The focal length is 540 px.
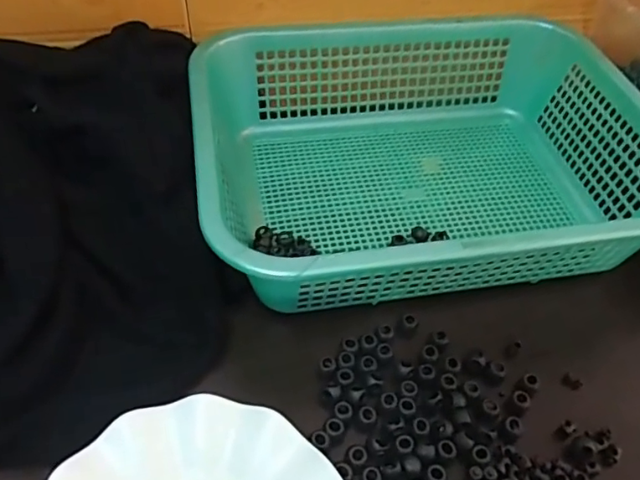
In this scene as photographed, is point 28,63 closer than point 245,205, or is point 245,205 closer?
point 28,63

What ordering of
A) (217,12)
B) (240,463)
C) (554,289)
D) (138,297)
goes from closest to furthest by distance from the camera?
(240,463), (138,297), (554,289), (217,12)

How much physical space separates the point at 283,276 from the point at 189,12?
302mm

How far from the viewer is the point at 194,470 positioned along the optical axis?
13.39 inches

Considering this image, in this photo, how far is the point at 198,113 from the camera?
1.413 ft

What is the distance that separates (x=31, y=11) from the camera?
478 millimetres

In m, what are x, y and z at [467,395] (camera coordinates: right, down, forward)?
(0.104, 0.111, 0.379)

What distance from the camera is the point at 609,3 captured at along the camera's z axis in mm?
530

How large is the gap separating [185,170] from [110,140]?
0.054 m

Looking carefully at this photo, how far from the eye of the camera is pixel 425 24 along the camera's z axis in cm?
53.9

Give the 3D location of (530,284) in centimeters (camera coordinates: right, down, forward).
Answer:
(17.9, 3.8, 45.6)

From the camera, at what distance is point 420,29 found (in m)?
0.541

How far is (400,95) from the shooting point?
0.582 m

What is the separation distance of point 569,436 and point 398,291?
0.155 meters

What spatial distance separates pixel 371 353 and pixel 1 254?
25.8 cm

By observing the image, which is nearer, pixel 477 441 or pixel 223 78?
pixel 477 441

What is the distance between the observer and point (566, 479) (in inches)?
13.65

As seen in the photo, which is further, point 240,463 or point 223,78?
point 223,78

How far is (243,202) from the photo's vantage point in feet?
1.570

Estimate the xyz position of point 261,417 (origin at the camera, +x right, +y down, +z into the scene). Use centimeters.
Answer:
(-3.8, 11.6, 34.9)

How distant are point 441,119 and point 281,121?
0.579 ft

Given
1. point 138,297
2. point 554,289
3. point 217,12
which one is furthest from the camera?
point 217,12

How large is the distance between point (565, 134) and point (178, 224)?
394 mm
